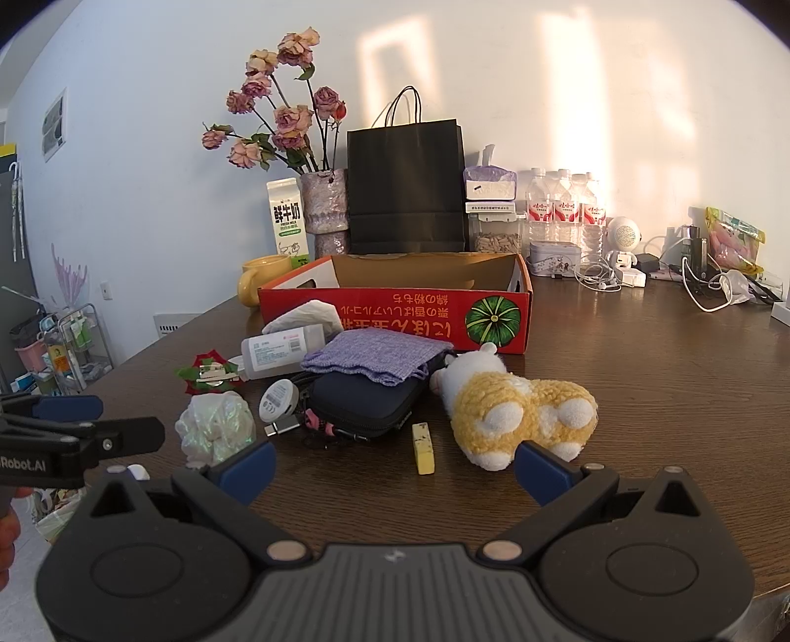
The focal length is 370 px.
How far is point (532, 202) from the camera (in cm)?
72.1
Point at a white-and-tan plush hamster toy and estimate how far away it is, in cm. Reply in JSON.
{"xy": [494, 409], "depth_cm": 21.6}
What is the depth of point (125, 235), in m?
1.140
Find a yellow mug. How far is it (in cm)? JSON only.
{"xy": [259, 270], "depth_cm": 60.6}
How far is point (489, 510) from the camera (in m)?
0.210
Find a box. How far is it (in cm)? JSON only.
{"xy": [467, 300], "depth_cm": 37.5}
